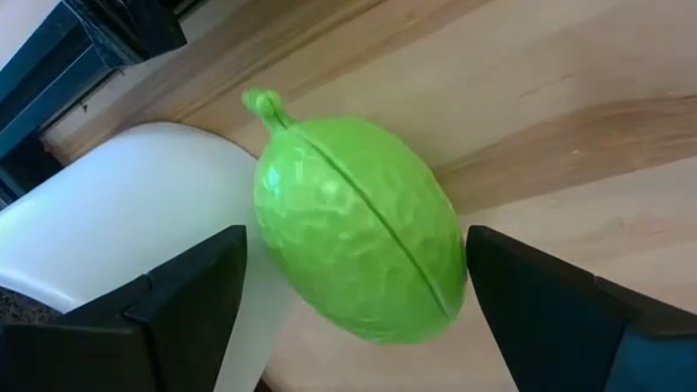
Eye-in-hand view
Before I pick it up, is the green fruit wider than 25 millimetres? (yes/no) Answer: Yes
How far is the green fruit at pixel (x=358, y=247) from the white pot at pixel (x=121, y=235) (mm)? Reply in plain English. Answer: Around 61 millimetres.
